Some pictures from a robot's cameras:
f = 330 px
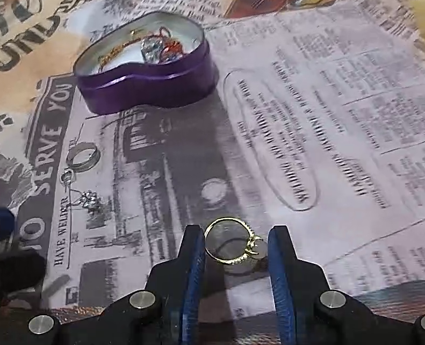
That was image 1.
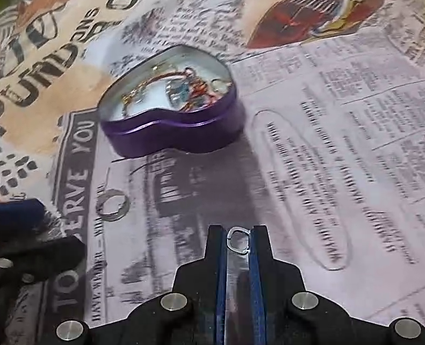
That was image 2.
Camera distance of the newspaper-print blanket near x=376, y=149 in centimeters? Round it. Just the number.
19
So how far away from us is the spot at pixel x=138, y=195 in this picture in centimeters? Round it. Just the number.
20
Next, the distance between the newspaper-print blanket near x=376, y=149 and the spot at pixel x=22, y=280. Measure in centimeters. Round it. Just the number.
21
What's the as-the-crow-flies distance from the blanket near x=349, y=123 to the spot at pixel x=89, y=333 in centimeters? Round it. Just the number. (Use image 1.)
17
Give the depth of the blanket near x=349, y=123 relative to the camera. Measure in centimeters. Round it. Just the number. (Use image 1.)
18
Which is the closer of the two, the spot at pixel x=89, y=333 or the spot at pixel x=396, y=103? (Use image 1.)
spot at pixel x=89, y=333
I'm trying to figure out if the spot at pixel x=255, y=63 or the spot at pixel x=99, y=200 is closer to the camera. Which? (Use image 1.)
spot at pixel x=99, y=200
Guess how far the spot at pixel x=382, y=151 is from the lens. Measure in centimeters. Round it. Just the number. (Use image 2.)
19
